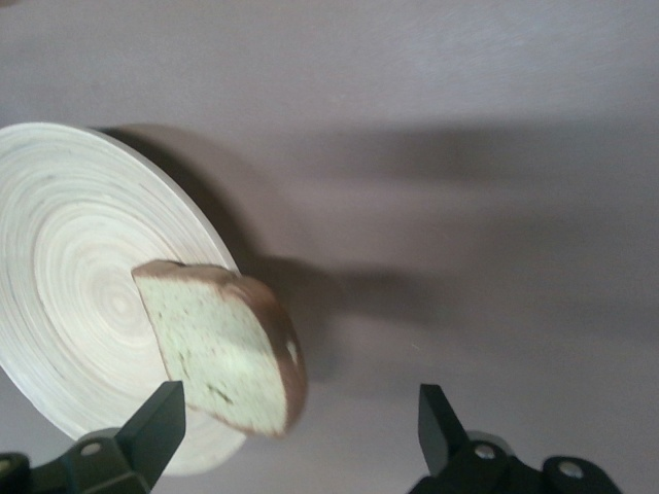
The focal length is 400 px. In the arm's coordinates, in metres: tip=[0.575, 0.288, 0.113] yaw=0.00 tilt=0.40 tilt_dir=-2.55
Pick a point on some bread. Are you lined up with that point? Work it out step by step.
Bread: pixel (224, 334)
Spot straight below the gripper: (370, 283)
Gap right in the picture ≈ -0.075 m
Gap up in the picture ≈ -0.017 m
Picture right, in the arm's axes = (cos(yaw), sin(yaw)) = (cos(0.00), sin(0.00)) = (1.000, 0.000)
Picture up, in the arm's axes = (-sin(yaw), cos(yaw)) = (0.000, 1.000)
Move = gap right × picture right + gap up × picture up = -0.075 × (1.000, 0.000) + (-0.017) × (0.000, 1.000) = (-0.075, -0.017) m
Target = tip + move = (0.575, 0.288) + (-0.075, -0.017) = (0.500, 0.271) m
Distance to move = √((-0.075)² + (-0.017)²) = 0.077 m
Lined up (within 0.02 m)? 0.077 ≥ 0.02, so no
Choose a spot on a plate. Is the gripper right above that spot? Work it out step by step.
Plate: pixel (90, 210)
Spot straight below the gripper: (370, 283)
Gap right in the picture ≈ -0.220 m
Gap up in the picture ≈ 0.039 m
Picture right, in the arm's axes = (cos(yaw), sin(yaw)) = (cos(0.00), sin(0.00)) = (1.000, 0.000)
Picture up, in the arm's axes = (-sin(yaw), cos(yaw)) = (0.000, 1.000)
Move = gap right × picture right + gap up × picture up = -0.220 × (1.000, 0.000) + 0.039 × (0.000, 1.000) = (-0.220, 0.039) m
Target = tip + move = (0.575, 0.288) + (-0.220, 0.039) = (0.355, 0.327) m
Distance to move = √((-0.220)² + 0.039²) = 0.223 m
Lined up (within 0.02 m)? 0.223 ≥ 0.02, so no
